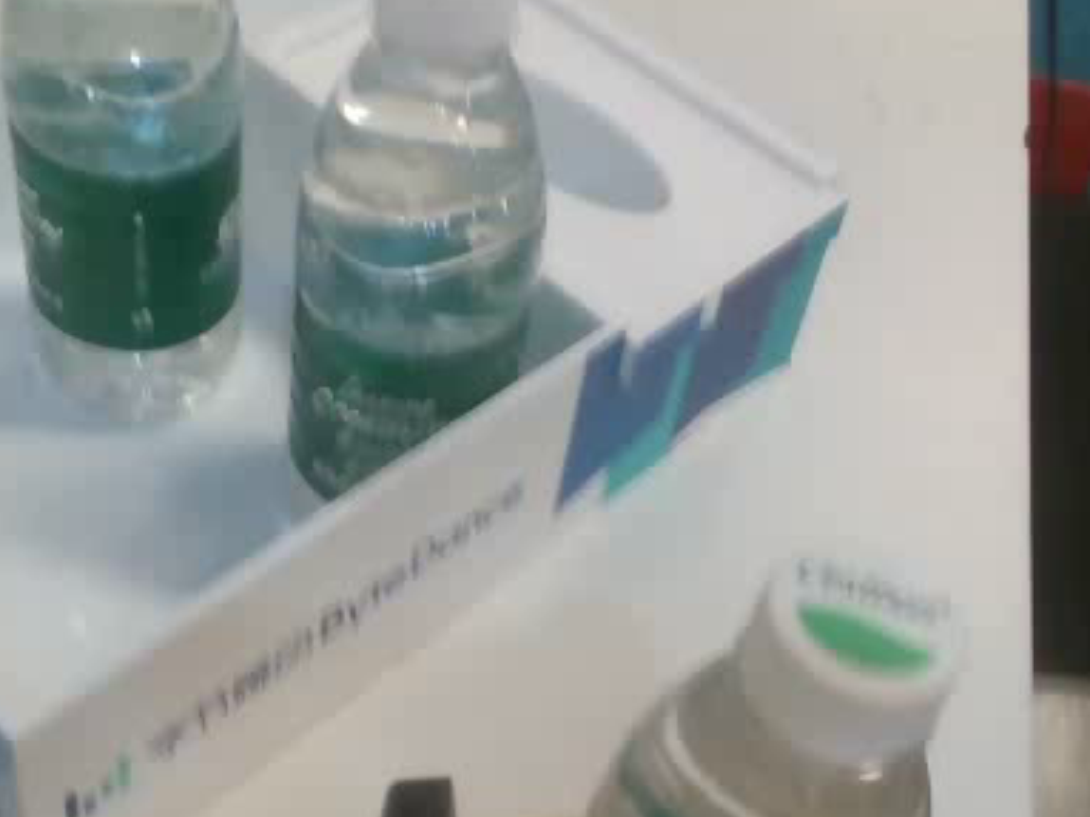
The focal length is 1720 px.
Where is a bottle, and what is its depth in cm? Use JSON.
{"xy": [123, 58], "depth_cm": 41.9}
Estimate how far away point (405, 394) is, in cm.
42.2
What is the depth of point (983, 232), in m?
0.640
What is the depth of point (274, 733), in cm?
44.2
